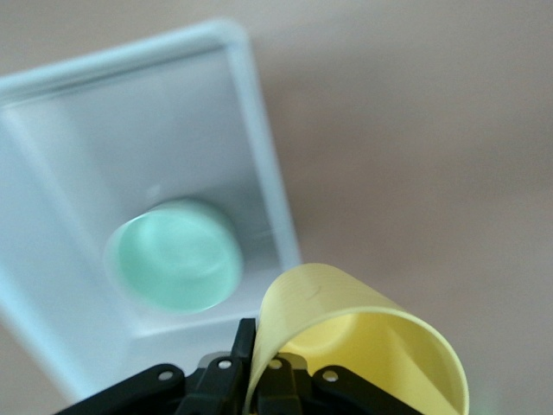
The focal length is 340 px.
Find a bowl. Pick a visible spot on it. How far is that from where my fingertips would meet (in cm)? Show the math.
Where the fingertips would meet: at (258, 337), depth ≈ 16.4 cm
Bowl: at (172, 256), depth ≈ 37.0 cm
Ahead = object depth − fingertip depth = 37.0 − 16.4 = 20.6 cm
Right of the fingertips ≈ -10.8 cm
Down from the fingertips ≈ -1.2 cm
Straight-line distance = √(ahead² + right² + down²) = √(20.6² + (-10.8)² + (-1.2)²) = 23.3 cm
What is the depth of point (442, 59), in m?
0.28
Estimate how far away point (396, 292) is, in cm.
40.7
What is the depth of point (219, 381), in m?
0.11
